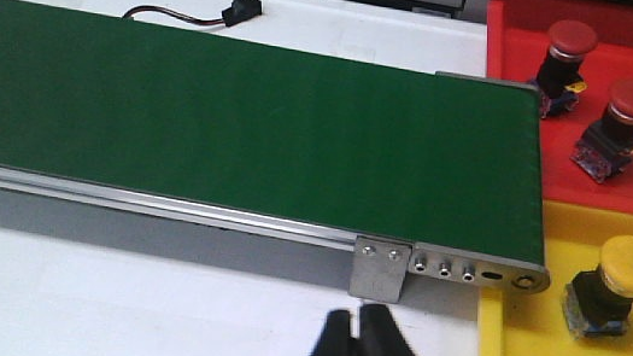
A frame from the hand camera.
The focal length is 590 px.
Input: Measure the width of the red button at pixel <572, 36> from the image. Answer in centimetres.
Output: approx. 3.6 cm
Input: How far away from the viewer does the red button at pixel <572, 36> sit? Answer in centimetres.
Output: approx. 46.2 cm
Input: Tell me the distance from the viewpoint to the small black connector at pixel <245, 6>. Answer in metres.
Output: approx. 0.560 m
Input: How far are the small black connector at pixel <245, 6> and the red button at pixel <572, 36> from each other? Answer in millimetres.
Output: approx. 293 mm
